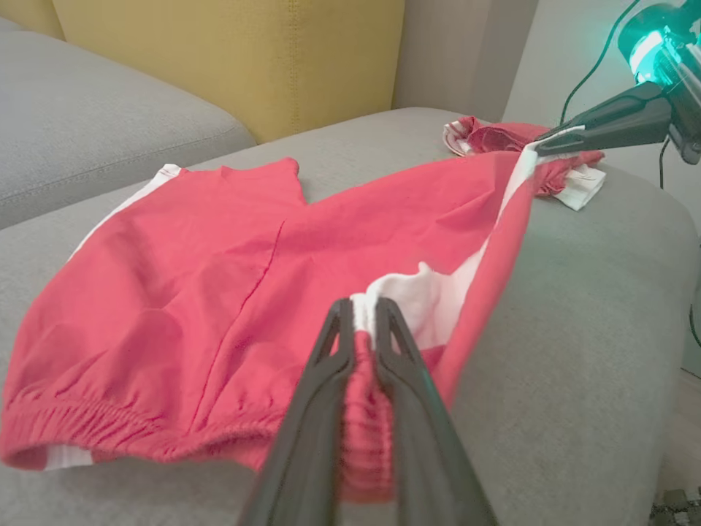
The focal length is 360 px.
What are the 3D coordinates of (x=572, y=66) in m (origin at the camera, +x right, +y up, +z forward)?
(0.491, 0.436, 0.777)

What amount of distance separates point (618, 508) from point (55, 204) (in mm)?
602

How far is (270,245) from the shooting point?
235 mm

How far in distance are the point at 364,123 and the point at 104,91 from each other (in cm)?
44.2

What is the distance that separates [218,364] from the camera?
6.60 inches

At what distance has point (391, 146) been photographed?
0.46 meters

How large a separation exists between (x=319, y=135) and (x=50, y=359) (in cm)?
40.8

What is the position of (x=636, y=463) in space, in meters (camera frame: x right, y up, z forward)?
(0.167, -0.117, 0.192)

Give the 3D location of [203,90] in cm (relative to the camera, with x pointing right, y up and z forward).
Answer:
(-29.5, 34.6, 73.6)

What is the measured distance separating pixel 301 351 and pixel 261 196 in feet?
0.56

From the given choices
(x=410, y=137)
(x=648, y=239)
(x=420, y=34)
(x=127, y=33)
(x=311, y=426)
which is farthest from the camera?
(x=127, y=33)

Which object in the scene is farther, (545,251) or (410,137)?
(410,137)

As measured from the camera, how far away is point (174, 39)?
28.65 inches

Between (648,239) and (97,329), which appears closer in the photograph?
(97,329)

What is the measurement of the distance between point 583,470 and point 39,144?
25.71 inches

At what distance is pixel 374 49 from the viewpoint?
2.188ft

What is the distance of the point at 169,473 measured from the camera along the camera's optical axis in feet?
0.51

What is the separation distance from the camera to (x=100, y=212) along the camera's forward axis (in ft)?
1.05

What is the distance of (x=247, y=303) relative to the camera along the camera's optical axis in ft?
0.66

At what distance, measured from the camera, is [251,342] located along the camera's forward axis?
187 millimetres

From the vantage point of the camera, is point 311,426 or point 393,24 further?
point 393,24

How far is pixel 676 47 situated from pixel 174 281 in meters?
0.37

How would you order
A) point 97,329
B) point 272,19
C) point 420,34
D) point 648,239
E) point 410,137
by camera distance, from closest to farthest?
point 97,329 < point 648,239 < point 410,137 < point 272,19 < point 420,34
